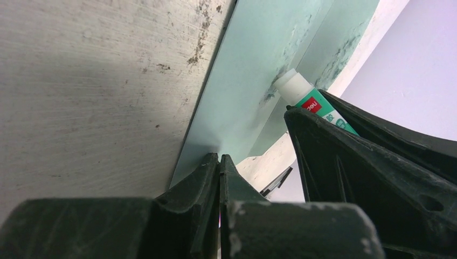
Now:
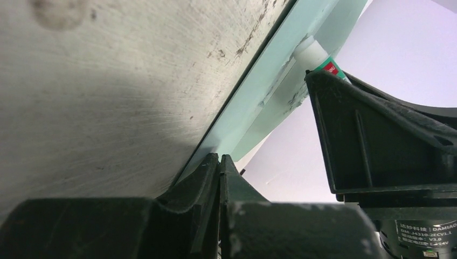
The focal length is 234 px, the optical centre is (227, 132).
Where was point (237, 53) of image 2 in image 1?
[190, 62]
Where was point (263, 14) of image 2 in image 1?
[207, 22]
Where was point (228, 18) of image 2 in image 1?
[150, 36]
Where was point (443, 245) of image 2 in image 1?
out of view
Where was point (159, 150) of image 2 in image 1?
[129, 158]
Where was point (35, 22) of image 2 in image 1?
out of view
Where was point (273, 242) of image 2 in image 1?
on the gripper
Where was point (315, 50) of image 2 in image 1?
moved
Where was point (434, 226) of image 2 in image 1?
out of view
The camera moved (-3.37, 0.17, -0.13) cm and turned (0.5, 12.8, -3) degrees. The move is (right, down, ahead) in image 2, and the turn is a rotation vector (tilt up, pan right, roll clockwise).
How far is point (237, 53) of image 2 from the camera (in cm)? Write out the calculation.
Same point in image 1: (190, 62)
Lens distortion: small
With the camera's turn undone = (190, 62) rotated by (-0.5, -12.8, 3) degrees = (138, 57)
Shift in x = 138 - 237 = -99 px
Pixels from centre = 138 - 227 = -89 px
Depth = (focal length * move right - pixels from centre * move ahead) / shift = (234 * (-3.37) - (-89) * (-0.13)) / (-99) = (-788.58 - 11.57) / (-99) = -800.15 / (-99) = 8.1 cm
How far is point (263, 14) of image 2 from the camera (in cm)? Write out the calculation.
Same point in image 1: (207, 22)
Lens distortion: small
With the camera's turn undone = (207, 22) rotated by (-0.5, -12.8, 3) degrees = (159, 18)
Shift in x = 159 - 263 = -104 px
Pixels from centre = 159 - 227 = -68 px
Depth = (focal length * move right - pixels from centre * move ahead) / shift = (234 * (-3.37) - (-68) * (-0.13)) / (-104) = (-788.58 - 8.84) / (-104) = -797.42 / (-104) = 7.7 cm
